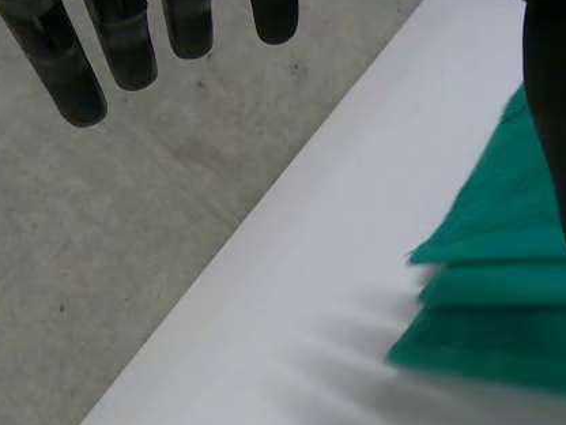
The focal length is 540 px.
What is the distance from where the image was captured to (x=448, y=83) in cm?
46.3

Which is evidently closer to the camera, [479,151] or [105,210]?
[479,151]

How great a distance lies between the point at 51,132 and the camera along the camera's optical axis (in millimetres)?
602

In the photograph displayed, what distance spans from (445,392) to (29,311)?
506 millimetres

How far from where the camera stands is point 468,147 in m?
0.353

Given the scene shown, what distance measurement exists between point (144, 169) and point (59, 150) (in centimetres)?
9.6

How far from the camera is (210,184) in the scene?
672mm

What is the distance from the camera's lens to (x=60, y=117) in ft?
1.992

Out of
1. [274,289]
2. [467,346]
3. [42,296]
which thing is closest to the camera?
[467,346]

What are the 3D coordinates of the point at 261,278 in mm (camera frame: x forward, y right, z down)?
(475, -19, 59)

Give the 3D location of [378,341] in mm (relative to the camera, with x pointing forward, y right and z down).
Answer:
(278, 51, 68)

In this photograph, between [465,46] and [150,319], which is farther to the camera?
[150,319]

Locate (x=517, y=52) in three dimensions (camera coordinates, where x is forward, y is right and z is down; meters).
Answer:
(0.400, 0.175, -0.119)

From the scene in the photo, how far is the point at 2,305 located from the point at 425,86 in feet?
1.624

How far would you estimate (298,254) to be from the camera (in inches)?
17.75

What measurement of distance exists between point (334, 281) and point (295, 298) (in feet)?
0.138

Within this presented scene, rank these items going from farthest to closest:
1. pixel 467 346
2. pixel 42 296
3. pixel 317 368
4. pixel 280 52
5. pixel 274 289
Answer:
1. pixel 280 52
2. pixel 42 296
3. pixel 274 289
4. pixel 317 368
5. pixel 467 346

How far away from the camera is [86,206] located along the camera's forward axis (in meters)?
0.614

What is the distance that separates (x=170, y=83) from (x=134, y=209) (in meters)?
0.159

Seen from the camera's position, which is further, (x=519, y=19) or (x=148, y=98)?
(x=148, y=98)

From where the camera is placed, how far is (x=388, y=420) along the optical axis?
233 millimetres

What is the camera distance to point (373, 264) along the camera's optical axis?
338 mm

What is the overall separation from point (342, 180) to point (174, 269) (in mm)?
261
